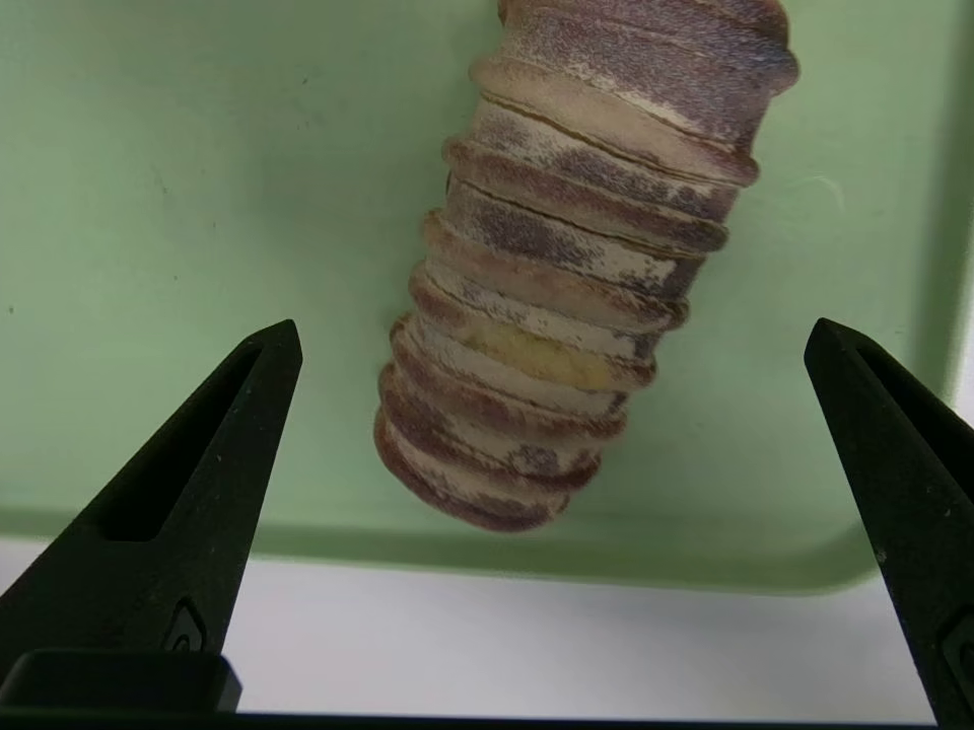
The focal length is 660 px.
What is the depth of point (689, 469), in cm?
19.8
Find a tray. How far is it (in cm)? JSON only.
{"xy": [144, 170], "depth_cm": 20.0}
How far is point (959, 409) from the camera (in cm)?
17.9
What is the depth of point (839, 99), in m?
0.158
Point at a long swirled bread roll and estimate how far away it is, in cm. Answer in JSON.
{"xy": [599, 160], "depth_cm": 13.3}
